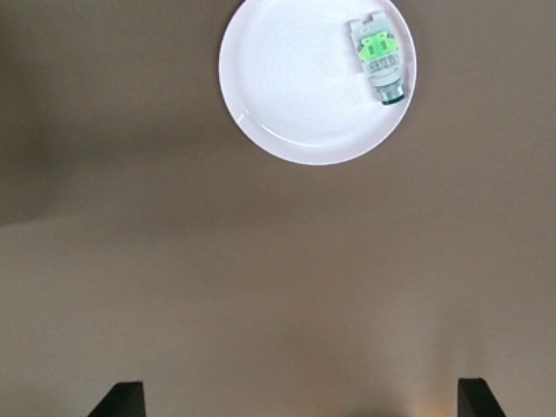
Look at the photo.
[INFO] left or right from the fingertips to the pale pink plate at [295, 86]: Left
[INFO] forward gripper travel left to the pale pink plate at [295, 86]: 36.6 cm
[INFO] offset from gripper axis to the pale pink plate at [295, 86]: 2.6 cm left; 12.4 cm up
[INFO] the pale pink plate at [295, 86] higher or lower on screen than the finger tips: Higher
